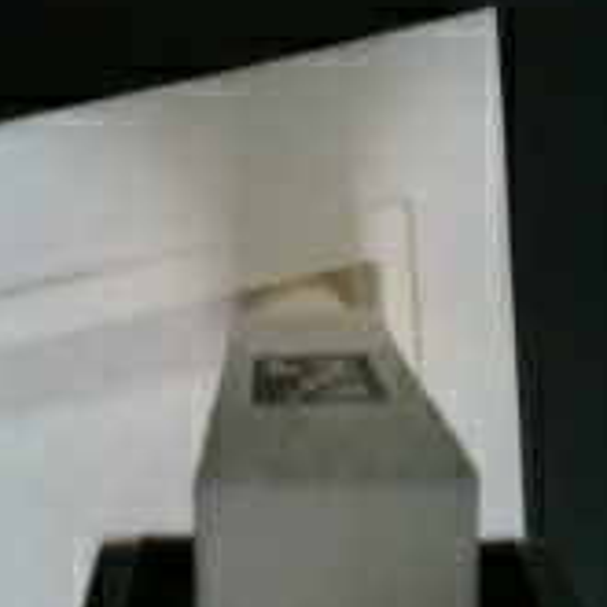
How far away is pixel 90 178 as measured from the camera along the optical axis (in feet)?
0.402

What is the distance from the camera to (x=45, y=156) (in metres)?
0.122

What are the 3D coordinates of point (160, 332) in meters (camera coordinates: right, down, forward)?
(-0.038, 0.004, 0.152)

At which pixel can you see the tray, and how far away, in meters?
(60, 303), 0.125 meters

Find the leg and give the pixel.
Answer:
(329, 487)

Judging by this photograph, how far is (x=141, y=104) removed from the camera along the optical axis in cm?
12.1

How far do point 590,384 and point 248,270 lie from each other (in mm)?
96

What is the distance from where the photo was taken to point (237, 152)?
123 mm

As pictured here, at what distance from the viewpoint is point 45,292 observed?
0.125m

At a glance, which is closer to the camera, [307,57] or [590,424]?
[307,57]

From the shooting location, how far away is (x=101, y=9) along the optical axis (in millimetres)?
145

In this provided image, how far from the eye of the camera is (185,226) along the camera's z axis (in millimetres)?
124

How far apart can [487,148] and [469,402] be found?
0.031 meters

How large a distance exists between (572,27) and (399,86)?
5.7 cm

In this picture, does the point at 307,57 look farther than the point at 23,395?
No

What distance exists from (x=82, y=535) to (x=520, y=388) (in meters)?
0.120

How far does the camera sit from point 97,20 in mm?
146

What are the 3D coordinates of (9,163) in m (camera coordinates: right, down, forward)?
(-0.063, -0.017, 0.122)
